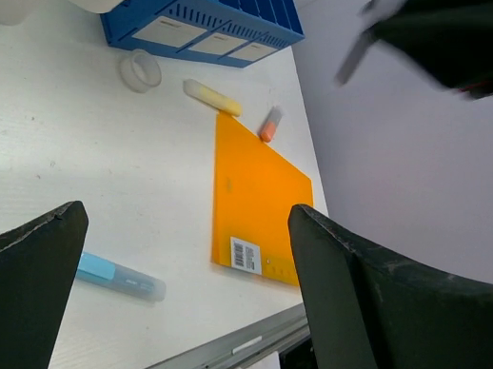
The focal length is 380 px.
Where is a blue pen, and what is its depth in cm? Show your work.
Location: (97, 271)
Opposite edges: (117, 290), (125, 267)
Size in pixels = sqrt((125 - 117)**2 + (290 - 267)**2) = 24 px
True size ~ 2.3 cm
Depth = focal length * true size / size in pixels = 380 * 2.3 / 24 = 36.4 cm
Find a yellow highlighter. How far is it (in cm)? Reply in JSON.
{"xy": [194, 88], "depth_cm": 53.8}
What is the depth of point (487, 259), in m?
0.70
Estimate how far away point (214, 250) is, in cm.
49.2
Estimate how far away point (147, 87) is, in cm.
45.3
